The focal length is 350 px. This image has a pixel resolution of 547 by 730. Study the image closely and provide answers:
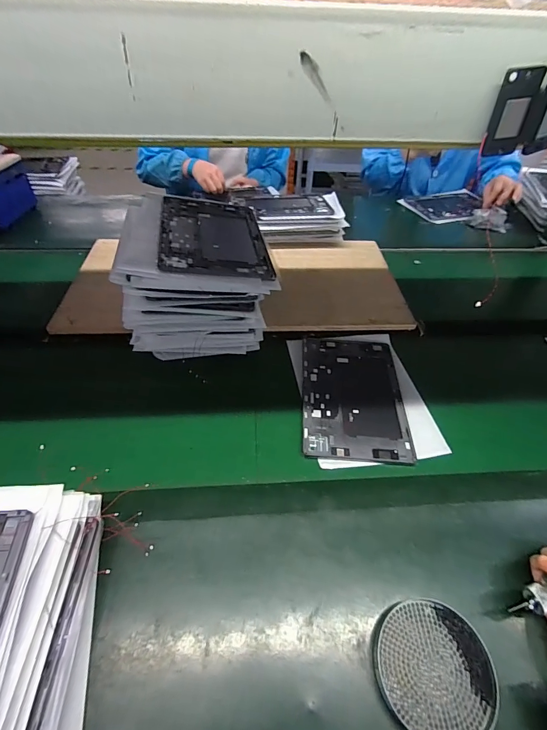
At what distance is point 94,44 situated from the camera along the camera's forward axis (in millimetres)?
426

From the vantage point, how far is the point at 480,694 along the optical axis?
1.123 ft

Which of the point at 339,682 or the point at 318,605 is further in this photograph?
the point at 318,605

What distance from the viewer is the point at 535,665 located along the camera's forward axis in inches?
14.40

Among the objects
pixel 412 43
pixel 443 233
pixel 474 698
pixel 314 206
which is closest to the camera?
pixel 412 43

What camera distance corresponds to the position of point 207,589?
15.68 inches

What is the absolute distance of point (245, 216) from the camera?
682 mm

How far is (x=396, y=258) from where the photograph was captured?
900mm

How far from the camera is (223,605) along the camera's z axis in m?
0.389

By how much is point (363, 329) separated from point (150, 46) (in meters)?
0.535

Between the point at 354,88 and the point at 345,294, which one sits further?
the point at 345,294

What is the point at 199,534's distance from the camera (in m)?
0.431

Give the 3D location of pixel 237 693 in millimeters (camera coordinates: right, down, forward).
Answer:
(-35, 321, 344)

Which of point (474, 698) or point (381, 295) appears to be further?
point (381, 295)

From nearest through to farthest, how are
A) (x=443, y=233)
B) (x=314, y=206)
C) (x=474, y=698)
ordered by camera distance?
(x=474, y=698) → (x=314, y=206) → (x=443, y=233)

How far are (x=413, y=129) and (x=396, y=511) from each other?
43.5cm

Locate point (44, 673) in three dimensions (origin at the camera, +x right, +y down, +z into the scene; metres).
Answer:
(-0.200, 0.270, 0.308)

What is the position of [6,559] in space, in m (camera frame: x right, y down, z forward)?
(-0.248, 0.180, 0.326)

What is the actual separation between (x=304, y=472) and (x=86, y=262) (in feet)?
2.292

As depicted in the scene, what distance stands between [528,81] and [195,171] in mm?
1151

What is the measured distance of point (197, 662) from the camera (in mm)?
356

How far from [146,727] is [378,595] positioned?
0.850ft

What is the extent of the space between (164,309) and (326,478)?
1.111 ft
